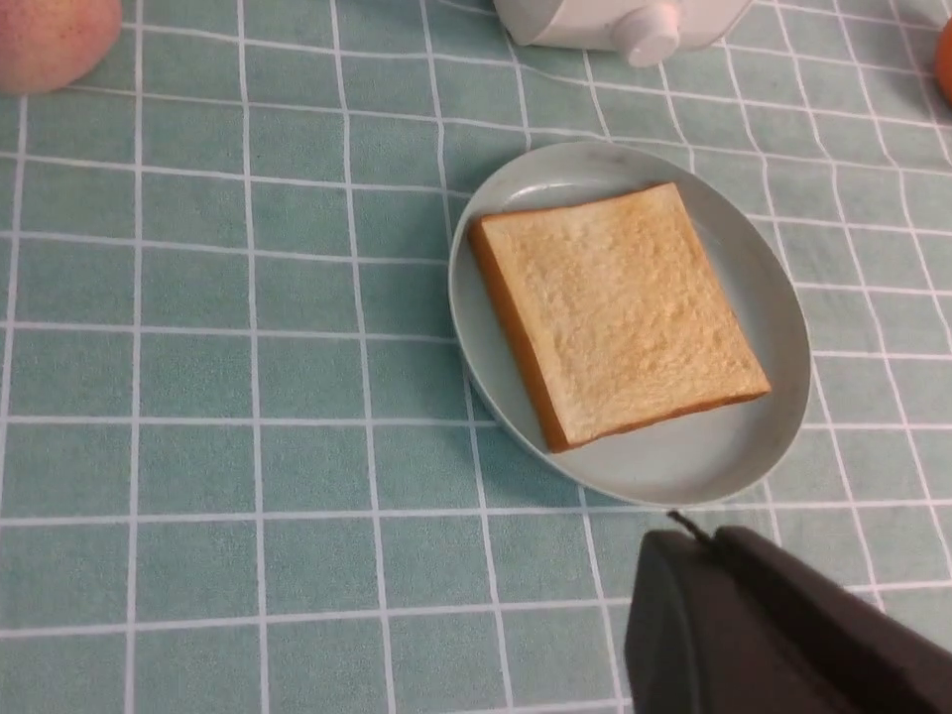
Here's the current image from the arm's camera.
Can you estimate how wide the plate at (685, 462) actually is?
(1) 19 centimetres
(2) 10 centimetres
1
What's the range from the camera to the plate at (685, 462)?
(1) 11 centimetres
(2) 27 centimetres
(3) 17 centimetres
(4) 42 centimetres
4
